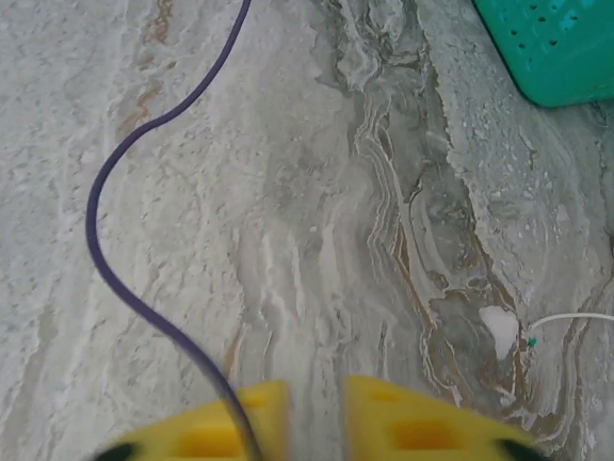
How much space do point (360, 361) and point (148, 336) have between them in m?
0.07

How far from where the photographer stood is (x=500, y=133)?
212 millimetres

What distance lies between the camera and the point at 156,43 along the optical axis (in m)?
0.17

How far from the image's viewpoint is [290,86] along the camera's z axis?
0.18m

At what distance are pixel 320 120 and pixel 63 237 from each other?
0.11m

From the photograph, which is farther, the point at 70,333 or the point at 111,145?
the point at 111,145

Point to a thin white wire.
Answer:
(591, 315)

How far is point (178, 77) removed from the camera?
6.67 inches

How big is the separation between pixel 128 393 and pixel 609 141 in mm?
274

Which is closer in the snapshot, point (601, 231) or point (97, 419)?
point (97, 419)

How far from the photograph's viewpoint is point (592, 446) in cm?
16.5

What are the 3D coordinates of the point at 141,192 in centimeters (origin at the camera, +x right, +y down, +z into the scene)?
(-5.9, -1.3, 14.9)

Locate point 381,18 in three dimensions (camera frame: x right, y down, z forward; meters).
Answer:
(0.038, -0.110, 0.216)

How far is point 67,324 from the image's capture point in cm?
12.7

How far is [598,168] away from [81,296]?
25.6 cm

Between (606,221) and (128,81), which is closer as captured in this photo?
(128,81)

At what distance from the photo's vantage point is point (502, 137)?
0.21 m

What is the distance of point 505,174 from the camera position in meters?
0.20
